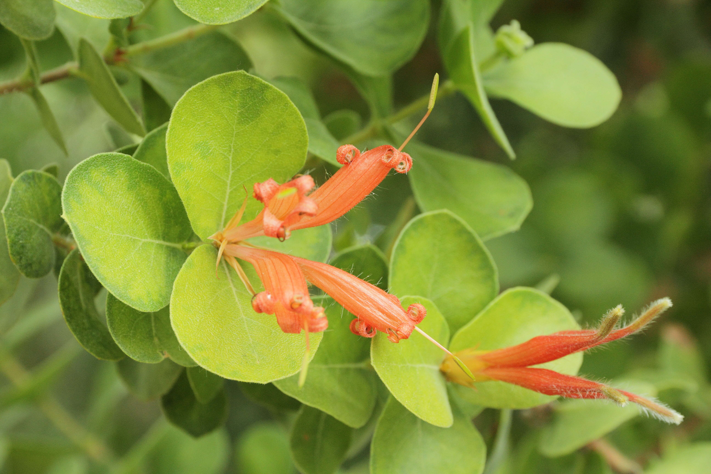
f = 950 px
Which one is closer up, pixel x=468, y=211 or the hairy flower tube at x=553, y=351?
[A] the hairy flower tube at x=553, y=351
[B] pixel x=468, y=211
A
What depth does the camera see pixel x=174, y=143 at?
[A] 15.1 centimetres
[B] 25.9 centimetres
A
For this image, determine the depth of the dark green leaf at x=128, y=227.
[A] 29.4 centimetres
[B] 56.5 centimetres
[C] 15.3 centimetres
C
depth of the background leaf at x=231, y=145
[A] 55.1 centimetres
[B] 29.4 centimetres
[C] 103.1 centimetres
[D] 15.7 centimetres
D
From the camera, how far is pixel x=326, y=355?
[A] 173.2 centimetres
[B] 37.4 centimetres
[C] 17.4 centimetres
[D] 80.5 centimetres
C
Need depth of pixel x=499, y=209 from the camera.
[A] 43.3 centimetres
[B] 20.3 centimetres
B
